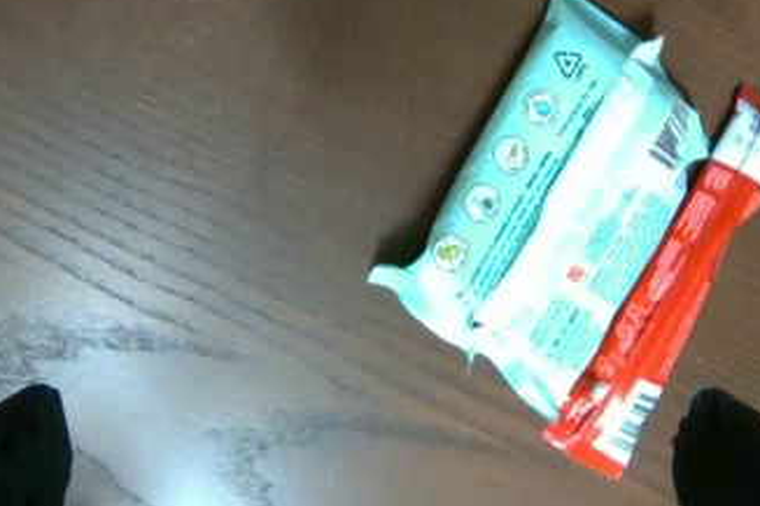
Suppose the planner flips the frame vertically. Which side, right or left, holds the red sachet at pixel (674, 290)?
Right

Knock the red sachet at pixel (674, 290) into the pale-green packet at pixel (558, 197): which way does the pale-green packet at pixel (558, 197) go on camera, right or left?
Left

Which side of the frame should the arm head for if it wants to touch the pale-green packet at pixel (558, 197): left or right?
Right

